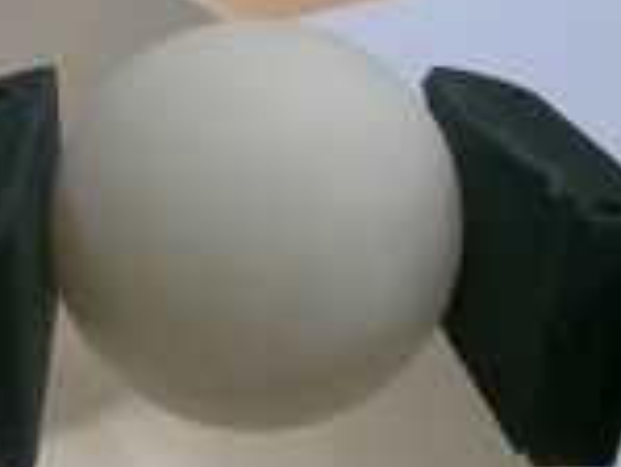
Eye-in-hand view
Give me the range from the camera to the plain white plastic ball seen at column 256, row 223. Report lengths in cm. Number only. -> 9
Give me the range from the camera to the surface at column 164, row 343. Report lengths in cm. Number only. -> 9
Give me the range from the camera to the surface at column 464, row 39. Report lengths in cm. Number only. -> 40
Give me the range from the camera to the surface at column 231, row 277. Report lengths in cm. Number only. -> 9
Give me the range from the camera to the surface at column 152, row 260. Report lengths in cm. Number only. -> 9
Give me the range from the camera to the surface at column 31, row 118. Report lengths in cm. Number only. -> 10
